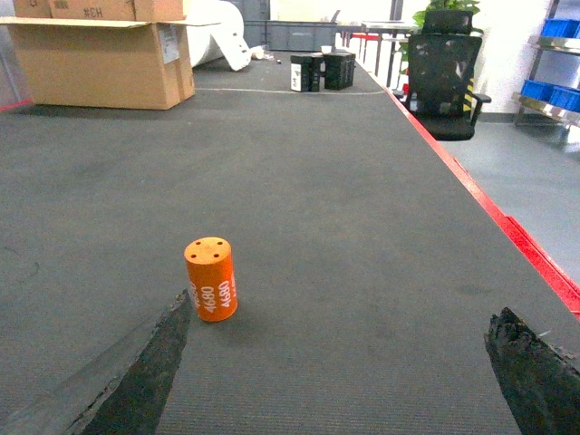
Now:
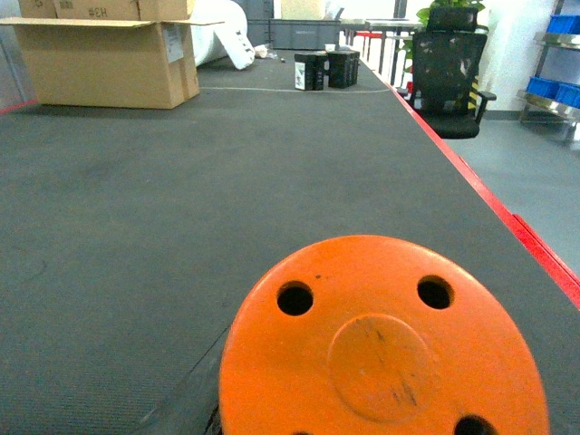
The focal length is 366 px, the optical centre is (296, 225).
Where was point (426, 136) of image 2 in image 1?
[421, 138]
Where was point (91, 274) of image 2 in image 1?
[85, 275]
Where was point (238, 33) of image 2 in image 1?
[235, 34]
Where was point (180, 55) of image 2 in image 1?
[176, 56]
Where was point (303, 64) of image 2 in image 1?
[299, 66]
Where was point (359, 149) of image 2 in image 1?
[354, 151]
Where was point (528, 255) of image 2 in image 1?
[522, 256]
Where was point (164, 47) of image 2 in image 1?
[160, 48]
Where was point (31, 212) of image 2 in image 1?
[24, 213]
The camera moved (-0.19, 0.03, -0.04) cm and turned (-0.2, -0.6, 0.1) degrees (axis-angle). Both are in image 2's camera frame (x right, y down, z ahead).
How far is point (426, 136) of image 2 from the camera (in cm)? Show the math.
Match in image 1: (421, 138)
Lens distortion: small
Corrected for the turn = (421, 138) rotated by (0.2, 0.6, -0.1) degrees = (425, 136)
Shift in x = 425 - 426 = -1 px, too small to triangulate
Depth ~ 97.3 cm
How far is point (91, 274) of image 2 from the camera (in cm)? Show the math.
Match in image 1: (85, 275)
Lens distortion: small
Corrected for the turn = (85, 275) rotated by (0.2, 0.6, -0.1) degrees = (90, 274)
Shift in x = 90 - 91 = -1 px, too small to triangulate
Depth ~ 45.1 cm
